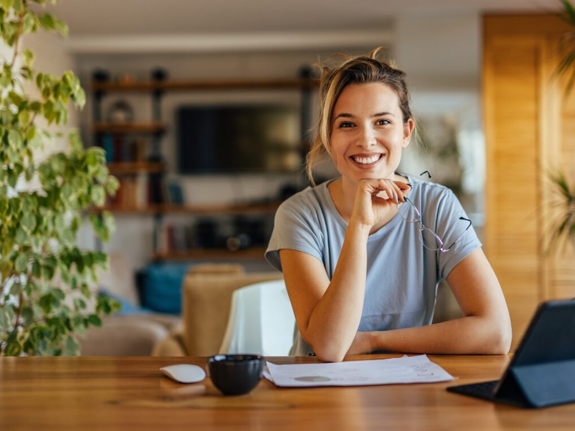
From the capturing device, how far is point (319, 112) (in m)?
1.71

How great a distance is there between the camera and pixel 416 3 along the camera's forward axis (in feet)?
16.3

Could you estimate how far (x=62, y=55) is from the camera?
5804 millimetres

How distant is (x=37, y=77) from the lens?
1.99m

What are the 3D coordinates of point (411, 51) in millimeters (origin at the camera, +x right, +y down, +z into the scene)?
(995, -1316, 5243)

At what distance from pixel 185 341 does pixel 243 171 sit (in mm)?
3637

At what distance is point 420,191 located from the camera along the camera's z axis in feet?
5.39

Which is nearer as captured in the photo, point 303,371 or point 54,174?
point 303,371

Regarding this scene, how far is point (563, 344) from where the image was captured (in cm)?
94

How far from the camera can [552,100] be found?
5.14 meters

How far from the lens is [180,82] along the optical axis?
20.2ft

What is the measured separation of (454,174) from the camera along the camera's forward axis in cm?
519

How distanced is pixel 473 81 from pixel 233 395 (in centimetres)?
469

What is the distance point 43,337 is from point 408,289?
118 cm

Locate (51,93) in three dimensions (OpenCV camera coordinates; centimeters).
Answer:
(-73, -37, 200)

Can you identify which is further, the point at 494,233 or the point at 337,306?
the point at 494,233

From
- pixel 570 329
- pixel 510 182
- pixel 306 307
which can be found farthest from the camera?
pixel 510 182

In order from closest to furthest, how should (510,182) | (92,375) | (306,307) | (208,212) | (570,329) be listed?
(570,329) → (92,375) → (306,307) → (510,182) → (208,212)

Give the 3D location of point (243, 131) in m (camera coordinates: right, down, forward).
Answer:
(-0.42, -0.80, 6.22)

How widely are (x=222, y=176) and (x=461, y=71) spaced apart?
245cm

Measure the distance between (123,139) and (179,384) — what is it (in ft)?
17.7

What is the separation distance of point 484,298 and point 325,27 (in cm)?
464

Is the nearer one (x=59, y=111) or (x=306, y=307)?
(x=306, y=307)
